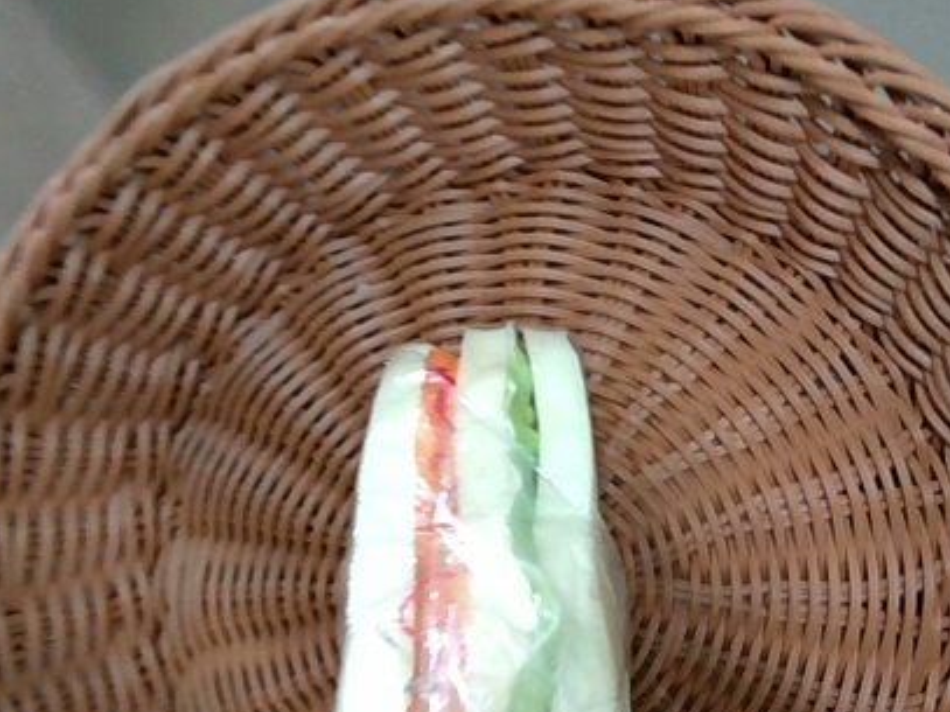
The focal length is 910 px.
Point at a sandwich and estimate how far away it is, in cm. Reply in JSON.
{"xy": [479, 685], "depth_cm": 15.1}
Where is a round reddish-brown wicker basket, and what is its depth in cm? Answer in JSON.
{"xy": [911, 423], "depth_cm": 22.9}
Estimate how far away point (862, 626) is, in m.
0.230
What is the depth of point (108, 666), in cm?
24.5
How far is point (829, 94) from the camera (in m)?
0.193
